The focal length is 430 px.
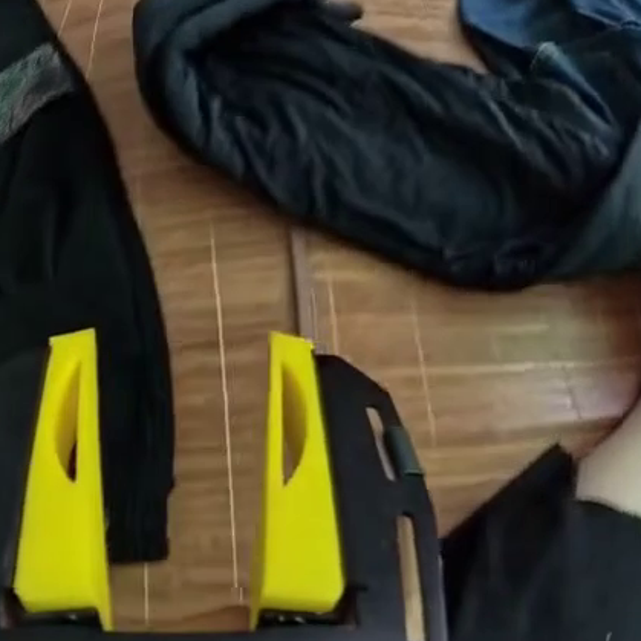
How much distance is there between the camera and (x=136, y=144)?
1.299 feet

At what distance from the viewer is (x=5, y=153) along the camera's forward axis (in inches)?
15.06

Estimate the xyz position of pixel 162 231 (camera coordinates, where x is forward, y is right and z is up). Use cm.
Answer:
(35.8, -13.6, 8.1)

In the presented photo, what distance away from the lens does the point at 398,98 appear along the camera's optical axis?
16.41 inches

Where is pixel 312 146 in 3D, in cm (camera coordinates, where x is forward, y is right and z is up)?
(37.0, -0.1, 15.3)

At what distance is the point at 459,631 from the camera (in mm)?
238

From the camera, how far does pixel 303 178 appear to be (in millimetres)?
359

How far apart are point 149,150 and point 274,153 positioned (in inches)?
5.36

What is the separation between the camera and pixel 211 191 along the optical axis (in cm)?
37.8

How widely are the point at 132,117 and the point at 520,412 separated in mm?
472

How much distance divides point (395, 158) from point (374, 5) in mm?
323

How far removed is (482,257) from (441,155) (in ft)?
0.373

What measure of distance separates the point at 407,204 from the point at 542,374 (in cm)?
18.0

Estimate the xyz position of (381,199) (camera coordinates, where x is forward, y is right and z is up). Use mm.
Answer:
(368, 55, 102)

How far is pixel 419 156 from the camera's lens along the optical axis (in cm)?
40.0

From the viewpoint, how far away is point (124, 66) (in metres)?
0.450

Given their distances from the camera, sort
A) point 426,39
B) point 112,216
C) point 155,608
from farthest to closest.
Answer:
point 426,39 > point 112,216 > point 155,608

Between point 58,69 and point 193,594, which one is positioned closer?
point 193,594

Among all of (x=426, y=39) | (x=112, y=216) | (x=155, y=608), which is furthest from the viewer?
(x=426, y=39)

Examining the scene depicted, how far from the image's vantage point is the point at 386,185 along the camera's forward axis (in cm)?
37.5

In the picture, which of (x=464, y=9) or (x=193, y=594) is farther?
(x=464, y=9)

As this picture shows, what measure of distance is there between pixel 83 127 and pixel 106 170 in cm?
8.4

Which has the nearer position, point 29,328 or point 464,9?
point 29,328
